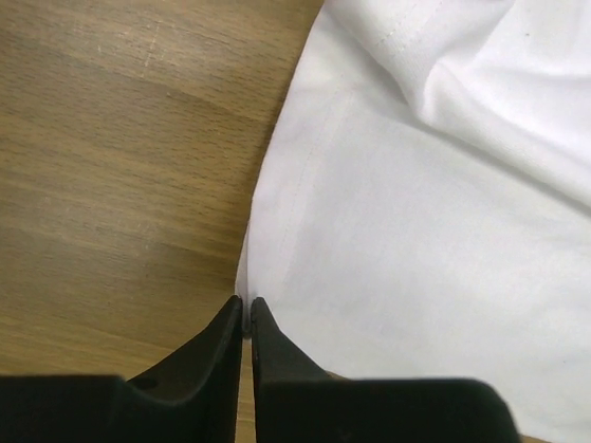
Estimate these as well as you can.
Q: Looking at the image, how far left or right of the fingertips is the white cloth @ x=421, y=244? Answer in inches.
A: About 2.9 in right, I think.
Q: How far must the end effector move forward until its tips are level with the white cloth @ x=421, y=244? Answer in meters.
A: I'd say 0.035 m.
